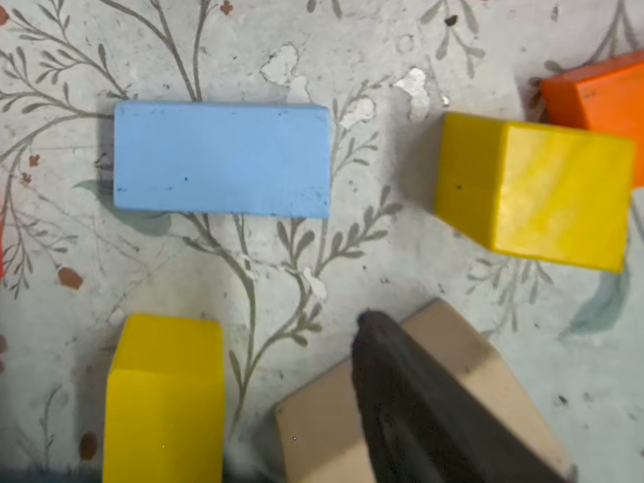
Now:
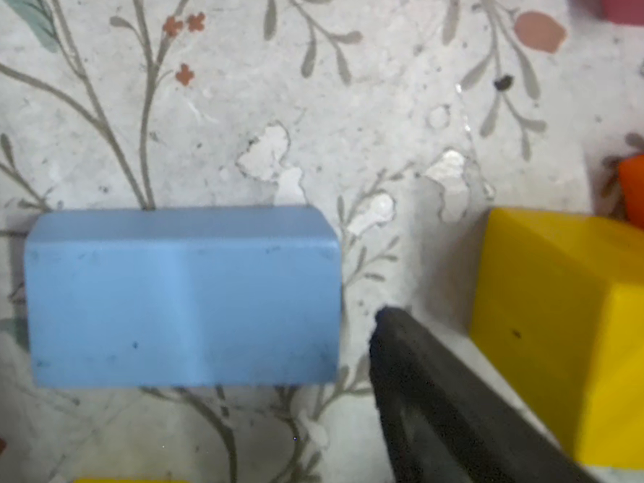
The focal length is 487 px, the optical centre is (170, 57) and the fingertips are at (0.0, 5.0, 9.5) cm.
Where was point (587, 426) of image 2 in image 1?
[497, 223]
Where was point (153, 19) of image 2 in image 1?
out of view
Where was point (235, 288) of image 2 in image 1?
[257, 142]
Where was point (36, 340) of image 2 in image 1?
[118, 174]
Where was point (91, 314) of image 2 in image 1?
[157, 154]
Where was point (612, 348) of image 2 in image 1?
[509, 164]
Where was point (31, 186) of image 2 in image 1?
[116, 82]
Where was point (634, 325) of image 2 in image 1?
[523, 149]
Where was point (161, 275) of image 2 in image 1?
[206, 129]
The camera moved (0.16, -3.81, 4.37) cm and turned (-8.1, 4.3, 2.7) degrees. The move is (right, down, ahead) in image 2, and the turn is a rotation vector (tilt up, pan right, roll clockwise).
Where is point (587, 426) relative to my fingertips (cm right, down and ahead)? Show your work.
In image 1: (497, 223)
Lens distortion: small
With the camera's turn undone = (497, 223) rotated by (8.1, -4.3, -2.7) degrees = (442, 130)
Disparity in y = 130 - 426 = -296 px
Pixels from centre = 130 - 57 = 73 px
Depth = (focal length * move down - pixels from centre * move ahead) / disparity = (487 * (-3.81) - 73 * 4.37) / (-296) = (-1855.47 - 319.01) / (-296) = -2174.48 / (-296) = 7.3 cm
Right of the camera ~ 6.3 cm
Down from the camera ~ 5.2 cm
Offset = (right, down, depth) - fingertips = (6.3, 5.2, 7.3) - (0.0, 5.0, 9.5) = (6.3, 0.2, -2.2) cm
Between the fingers? no
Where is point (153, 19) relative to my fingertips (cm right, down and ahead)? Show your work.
In image 1: out of view, so can't triangulate
Depth ~ 9.6 cm
Right of the camera = (x - centre x) * depth / focal length = (153 - 170) * 9.6 / 487 = -0.3 cm
Down from the camera = (y - centre y) * depth / focal length = (19 - 57) * 9.6 / 487 = -0.7 cm
Offset = (right, down, depth) - fingertips = (-0.3, -0.7, 9.6) - (0.0, 5.0, 9.5) = (-0.3, -5.7, 0.1) cm
Between the fingers? no
